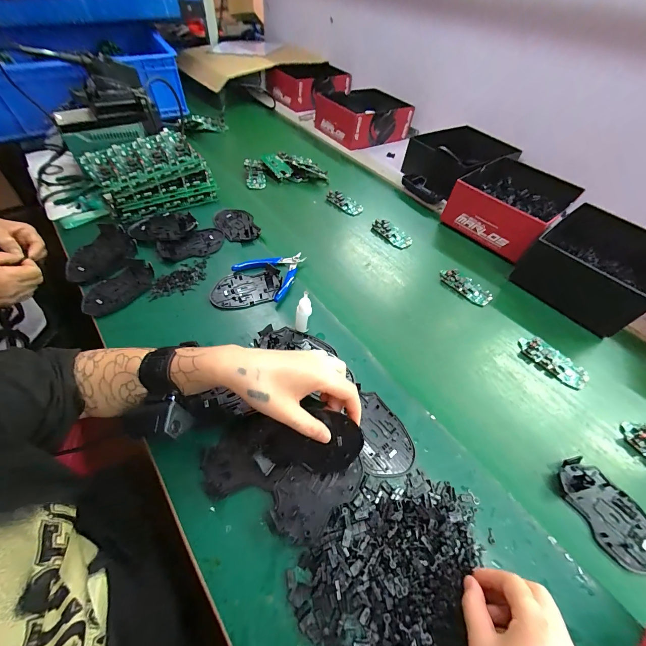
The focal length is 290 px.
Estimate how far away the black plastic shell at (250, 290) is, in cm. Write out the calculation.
Edge pixels: (209, 296), (281, 282)
Actual span ≈ 12.2 cm
Span in pixels = √((281 − 209)² + (296 − 282)²) = 73 px
Distance = focal length × actual span ÷ span in pixels = 290 × 12.2 ÷ 73 = 48.5 cm
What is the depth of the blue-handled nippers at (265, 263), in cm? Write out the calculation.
Edge pixels: (233, 265), (282, 300)
Actual span ≈ 10.6 cm
Span in pixels = √((282 − 233)² + (300 − 265)²) = 60 px
Distance = focal length × actual span ÷ span in pixels = 290 × 10.6 ÷ 60 = 51.2 cm
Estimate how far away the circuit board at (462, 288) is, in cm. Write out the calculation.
Edge pixels: (441, 271), (489, 303)
Actual span ≈ 10.5 cm
Span in pixels = √((489 − 441)² + (303 − 271)²) = 58 px
Distance = focal length × actual span ÷ span in pixels = 290 × 10.5 ÷ 58 = 52.5 cm
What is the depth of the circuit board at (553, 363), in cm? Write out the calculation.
Edge pixels: (518, 340), (586, 384)
Actual span ≈ 12.5 cm
Span in pixels = √((586 − 518)² + (384 − 340)²) = 81 px
Distance = focal length × actual span ÷ span in pixels = 290 × 12.5 ÷ 81 = 44.8 cm
